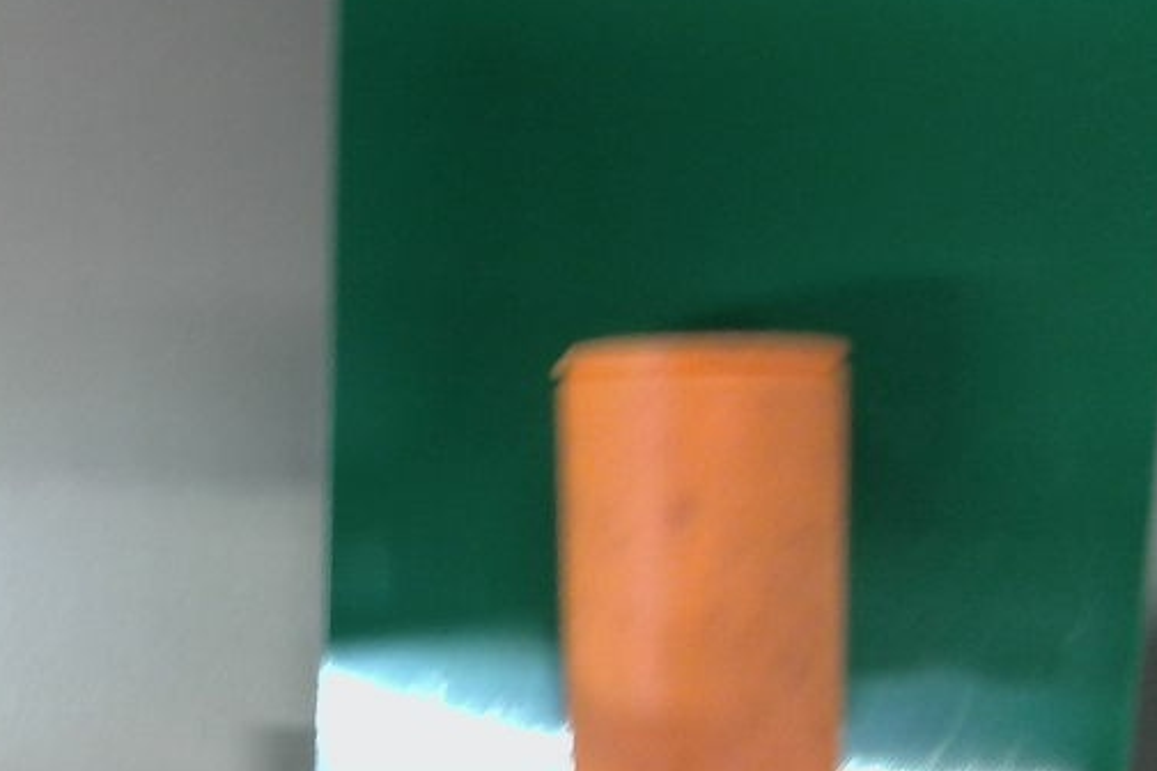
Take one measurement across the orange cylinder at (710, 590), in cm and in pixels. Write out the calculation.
True size: about 4.6 cm
Edges: (561, 590), (843, 590)
Size in pixels = 843 - 561 = 282 px
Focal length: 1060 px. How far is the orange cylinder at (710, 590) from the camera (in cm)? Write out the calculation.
Depth = focal length * true size / size in pixels = 1060 * 4.6 / 282 = 17.3 cm
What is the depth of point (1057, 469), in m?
0.185
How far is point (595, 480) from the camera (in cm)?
17.3
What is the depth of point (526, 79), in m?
0.192
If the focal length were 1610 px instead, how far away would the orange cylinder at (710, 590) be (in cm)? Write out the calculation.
Depth = focal length * true size / size in pixels = 1610 * 4.6 / 282 = 26.3 cm
